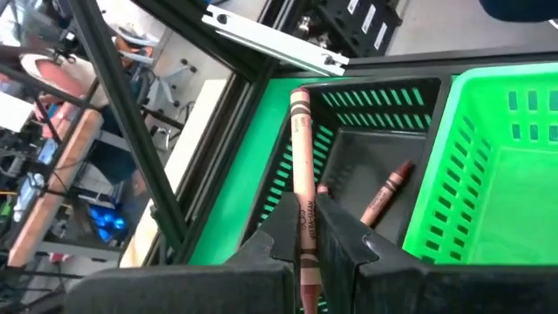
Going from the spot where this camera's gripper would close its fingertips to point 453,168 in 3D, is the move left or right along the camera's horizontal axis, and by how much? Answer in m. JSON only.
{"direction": "right", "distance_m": 0.071}

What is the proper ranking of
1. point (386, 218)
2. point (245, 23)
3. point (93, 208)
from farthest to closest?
point (93, 208) → point (245, 23) → point (386, 218)

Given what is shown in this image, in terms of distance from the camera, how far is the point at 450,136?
128 millimetres

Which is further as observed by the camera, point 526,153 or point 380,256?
point 526,153

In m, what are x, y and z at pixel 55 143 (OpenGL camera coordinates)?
(-0.974, 0.071, -1.202)

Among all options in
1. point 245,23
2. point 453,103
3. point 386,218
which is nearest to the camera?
point 453,103

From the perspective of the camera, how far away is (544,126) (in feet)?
0.429

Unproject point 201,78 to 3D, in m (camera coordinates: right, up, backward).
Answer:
(-0.604, 0.613, -2.131)

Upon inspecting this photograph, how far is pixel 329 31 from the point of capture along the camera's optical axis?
0.391 meters

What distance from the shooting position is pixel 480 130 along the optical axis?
14.3 cm

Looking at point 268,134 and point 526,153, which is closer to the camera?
point 526,153

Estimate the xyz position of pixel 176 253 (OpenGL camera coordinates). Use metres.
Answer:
(-0.117, -0.104, -0.314)

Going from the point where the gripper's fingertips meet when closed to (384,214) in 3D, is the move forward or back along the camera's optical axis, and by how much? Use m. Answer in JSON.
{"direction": "forward", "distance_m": 0.079}

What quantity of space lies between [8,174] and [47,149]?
0.739ft

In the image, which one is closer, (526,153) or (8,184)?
(526,153)

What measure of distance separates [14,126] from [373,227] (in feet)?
5.494

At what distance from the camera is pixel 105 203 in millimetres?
1945

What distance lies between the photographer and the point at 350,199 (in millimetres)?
210

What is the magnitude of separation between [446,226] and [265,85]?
0.263 m

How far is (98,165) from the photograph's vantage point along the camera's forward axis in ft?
4.808

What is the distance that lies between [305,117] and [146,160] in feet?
0.721

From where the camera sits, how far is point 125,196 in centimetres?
199.4

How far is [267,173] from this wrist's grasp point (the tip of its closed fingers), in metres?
0.102

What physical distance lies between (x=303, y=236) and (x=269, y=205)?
144 millimetres

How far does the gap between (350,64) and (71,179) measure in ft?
4.305

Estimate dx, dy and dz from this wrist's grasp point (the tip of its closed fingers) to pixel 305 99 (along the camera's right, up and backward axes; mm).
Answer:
(0, 44, -9)

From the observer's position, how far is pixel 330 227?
0.253ft
